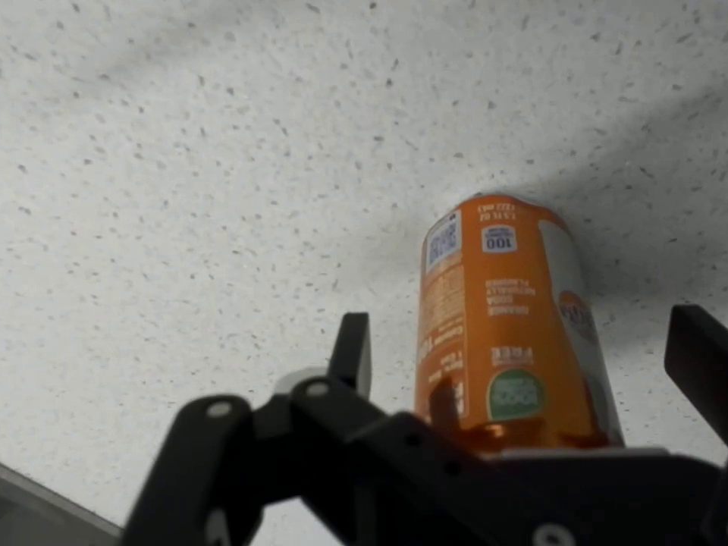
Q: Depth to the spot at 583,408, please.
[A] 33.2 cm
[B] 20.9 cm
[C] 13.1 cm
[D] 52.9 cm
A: C
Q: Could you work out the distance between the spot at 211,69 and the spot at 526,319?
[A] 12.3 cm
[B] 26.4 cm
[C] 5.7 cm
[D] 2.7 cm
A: A
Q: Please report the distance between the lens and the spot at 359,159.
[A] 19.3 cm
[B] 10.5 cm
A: A
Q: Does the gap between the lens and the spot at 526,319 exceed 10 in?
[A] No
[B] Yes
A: A
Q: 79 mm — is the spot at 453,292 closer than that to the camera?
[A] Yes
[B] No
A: B
